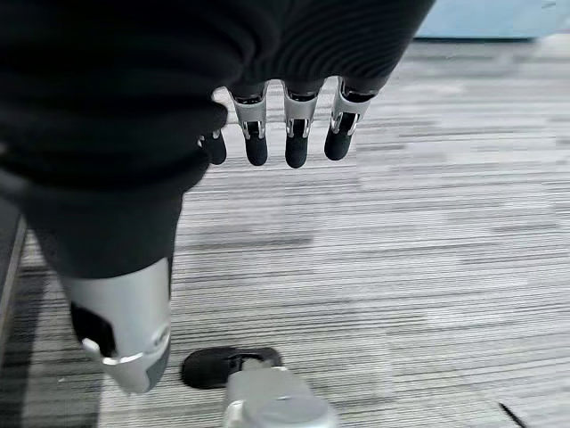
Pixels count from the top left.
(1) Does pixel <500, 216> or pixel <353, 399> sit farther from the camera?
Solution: pixel <500, 216>
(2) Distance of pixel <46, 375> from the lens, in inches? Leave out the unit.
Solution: 20.6
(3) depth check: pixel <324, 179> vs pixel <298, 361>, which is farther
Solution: pixel <324, 179>
